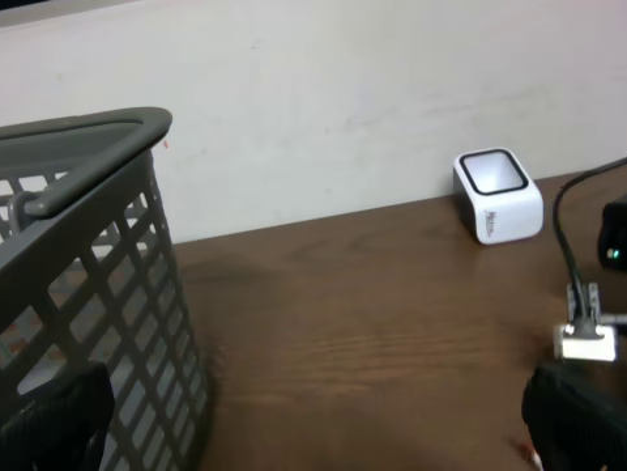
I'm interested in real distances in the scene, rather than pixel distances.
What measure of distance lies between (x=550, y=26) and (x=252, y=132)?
0.441 metres

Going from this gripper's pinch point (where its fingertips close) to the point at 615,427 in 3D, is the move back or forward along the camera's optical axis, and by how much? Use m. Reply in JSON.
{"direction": "back", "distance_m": 0.026}

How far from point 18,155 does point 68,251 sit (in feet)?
0.613

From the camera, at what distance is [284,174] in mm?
665

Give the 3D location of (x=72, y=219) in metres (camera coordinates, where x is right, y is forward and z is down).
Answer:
(-0.112, 0.197, -0.008)

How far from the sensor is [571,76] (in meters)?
0.610

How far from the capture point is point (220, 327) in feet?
1.679

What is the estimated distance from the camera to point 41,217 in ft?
0.602

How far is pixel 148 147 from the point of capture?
257mm

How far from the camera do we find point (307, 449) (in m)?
0.358

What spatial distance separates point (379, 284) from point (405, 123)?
0.256 meters

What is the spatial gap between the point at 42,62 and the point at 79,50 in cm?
5.5

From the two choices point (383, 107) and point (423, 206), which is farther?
point (423, 206)

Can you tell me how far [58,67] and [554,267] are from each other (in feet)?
2.284

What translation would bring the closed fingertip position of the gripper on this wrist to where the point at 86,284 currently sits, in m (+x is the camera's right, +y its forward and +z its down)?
(-0.117, 0.123, -0.009)

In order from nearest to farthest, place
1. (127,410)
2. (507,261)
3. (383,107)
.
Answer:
(127,410)
(507,261)
(383,107)

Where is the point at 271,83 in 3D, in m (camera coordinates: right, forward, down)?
(-0.060, 0.598, -0.215)

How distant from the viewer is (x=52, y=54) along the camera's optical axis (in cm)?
57.2

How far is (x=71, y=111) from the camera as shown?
1.994 ft

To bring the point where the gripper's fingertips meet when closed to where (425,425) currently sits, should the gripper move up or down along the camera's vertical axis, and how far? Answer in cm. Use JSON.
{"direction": "down", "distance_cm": 12.8}

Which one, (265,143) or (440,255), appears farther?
(265,143)

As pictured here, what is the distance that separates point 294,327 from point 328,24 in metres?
0.398

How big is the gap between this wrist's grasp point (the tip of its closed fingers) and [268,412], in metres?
0.332

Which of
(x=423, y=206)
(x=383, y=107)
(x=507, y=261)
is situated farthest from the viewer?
(x=423, y=206)

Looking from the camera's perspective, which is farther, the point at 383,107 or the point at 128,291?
the point at 383,107

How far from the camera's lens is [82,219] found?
8.09 inches

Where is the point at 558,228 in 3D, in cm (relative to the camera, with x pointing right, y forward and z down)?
(31.5, 54.1, -0.9)
